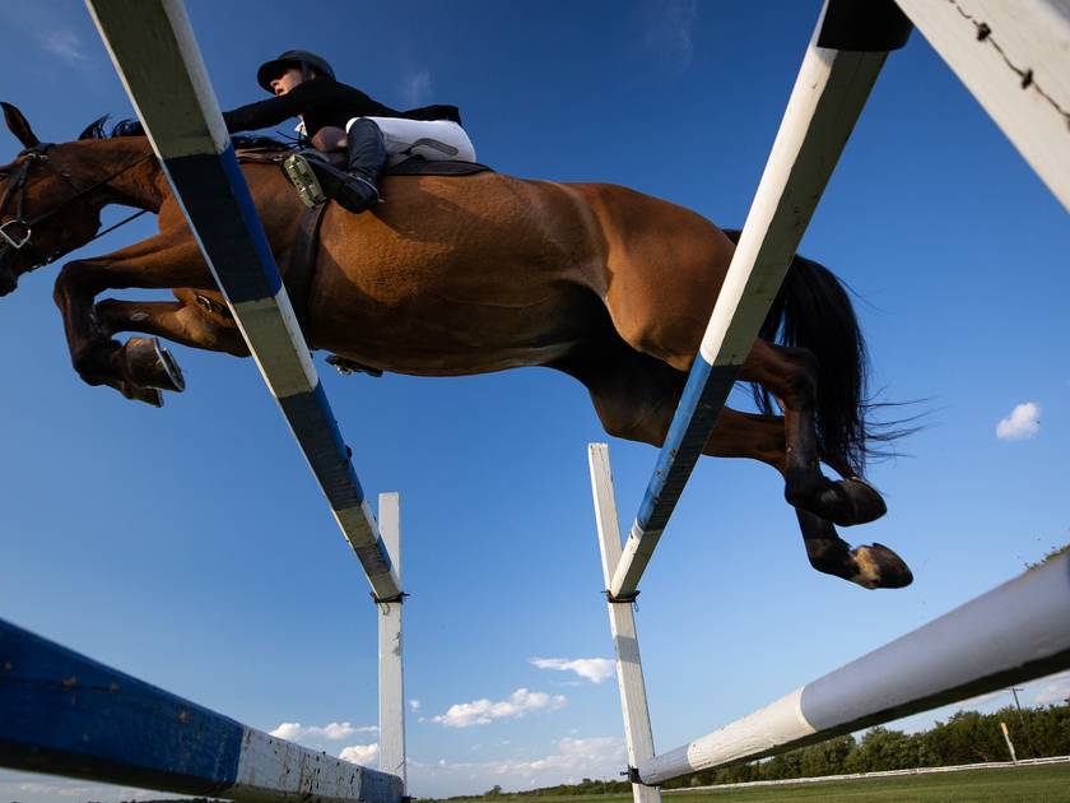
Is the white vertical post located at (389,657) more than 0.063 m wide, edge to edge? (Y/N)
Y

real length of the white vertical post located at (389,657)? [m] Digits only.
1.34

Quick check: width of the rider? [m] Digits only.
0.35

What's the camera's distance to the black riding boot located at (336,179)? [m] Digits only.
2.18

